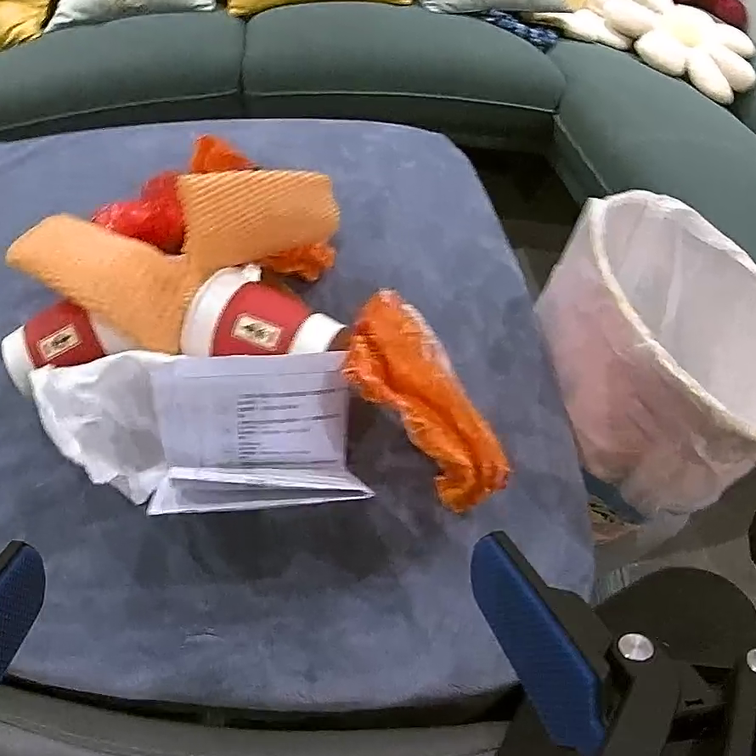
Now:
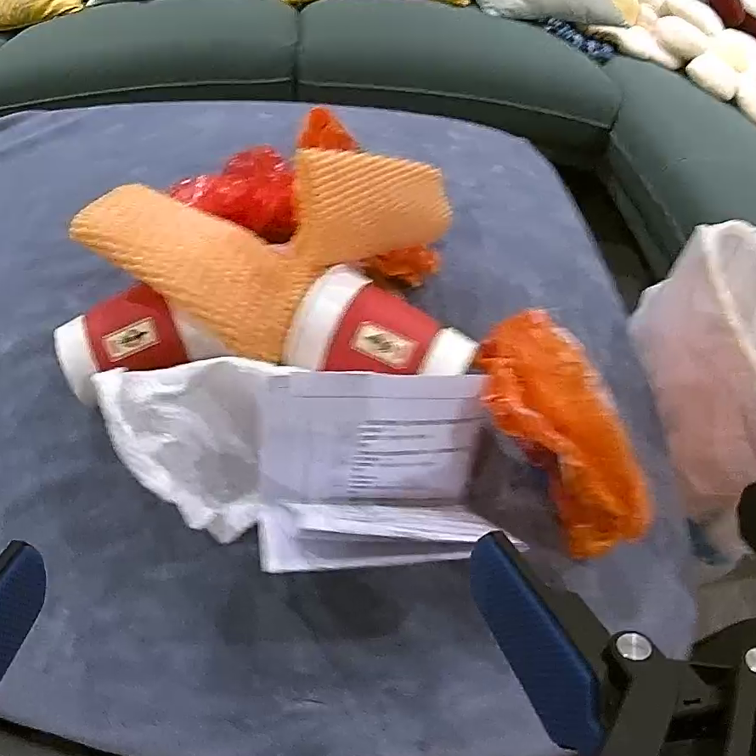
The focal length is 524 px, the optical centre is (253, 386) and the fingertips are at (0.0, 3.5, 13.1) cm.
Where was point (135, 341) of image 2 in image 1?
[62, 344]
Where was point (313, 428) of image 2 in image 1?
[197, 404]
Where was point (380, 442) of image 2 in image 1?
[257, 412]
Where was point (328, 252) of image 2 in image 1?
[215, 258]
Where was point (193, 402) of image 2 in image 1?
[105, 389]
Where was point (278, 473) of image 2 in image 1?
[177, 443]
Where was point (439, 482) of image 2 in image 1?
[317, 446]
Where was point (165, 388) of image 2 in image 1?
[83, 379]
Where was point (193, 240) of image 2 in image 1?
[103, 258]
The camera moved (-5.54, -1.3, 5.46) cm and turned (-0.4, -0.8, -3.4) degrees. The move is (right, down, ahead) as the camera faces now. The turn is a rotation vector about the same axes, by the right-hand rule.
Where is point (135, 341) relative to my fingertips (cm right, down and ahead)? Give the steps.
In image 1: (62, 344)
Lens distortion: too large to triangulate
Depth ≈ 26.8 cm
Right of the camera ≈ -6.2 cm
Down from the camera ≈ -2.3 cm
Offset = (right, down, depth) − fingertips = (-6.2, -2.3, 26.8) − (0.0, 3.5, 13.1) = (-6.2, -5.8, 13.7) cm
Between the fingers? no
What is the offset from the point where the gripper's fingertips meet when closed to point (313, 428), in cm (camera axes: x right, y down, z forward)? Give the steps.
In image 1: (197, 404)
Lens distortion: small
With the camera's turn undone = (197, 404) rotated by (0.4, 0.8, 3.4) degrees = (204, 397)
Parallax in x = 204 − 313 = -109 px
Pixels from centre = 204 − 253 = -49 px
Depth = (focal length × move right − pixels from centre × move ahead) / parallax = (524 × (-5.54) − (-49) × 5.46) / (-109) = (-2902.96 − (-267.54)) / (-109) = -2635.42 / (-109) = 24.2 cm
Right of the camera = (x − centre x) × depth / focal length = (313 − 253) × 24.2 / 524 = 2.8 cm
Down from the camera = (y − centre y) × depth / focal length = (428 − 386) × 24.2 / 524 = 1.9 cm
Offset = (right, down, depth) − fingertips = (2.8, 1.9, 24.2) − (0.0, 3.5, 13.1) = (2.8, -1.6, 11.1) cm
Between the fingers? no
